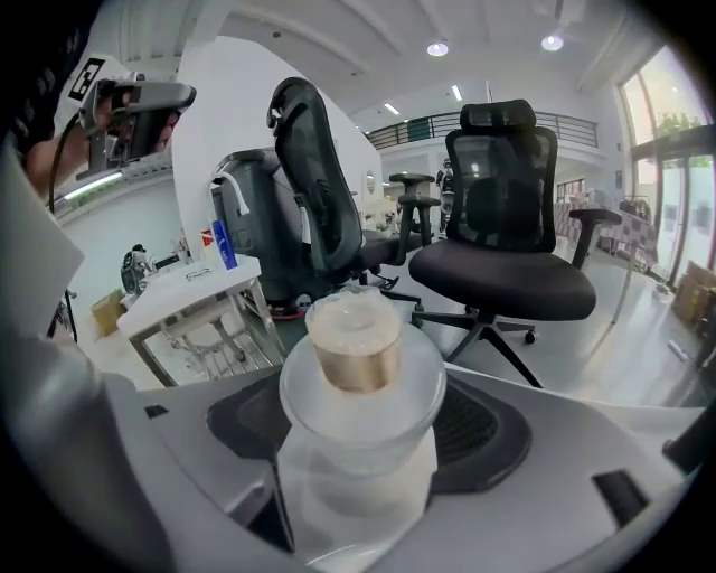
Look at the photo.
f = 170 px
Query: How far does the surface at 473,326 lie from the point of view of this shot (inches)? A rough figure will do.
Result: 23
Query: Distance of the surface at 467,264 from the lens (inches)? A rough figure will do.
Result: 16
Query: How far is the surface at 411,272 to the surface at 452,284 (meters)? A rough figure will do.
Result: 0.13
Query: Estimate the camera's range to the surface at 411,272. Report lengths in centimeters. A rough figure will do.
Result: 48
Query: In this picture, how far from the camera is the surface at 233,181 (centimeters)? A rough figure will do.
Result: 45
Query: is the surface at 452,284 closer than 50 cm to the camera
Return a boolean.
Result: true
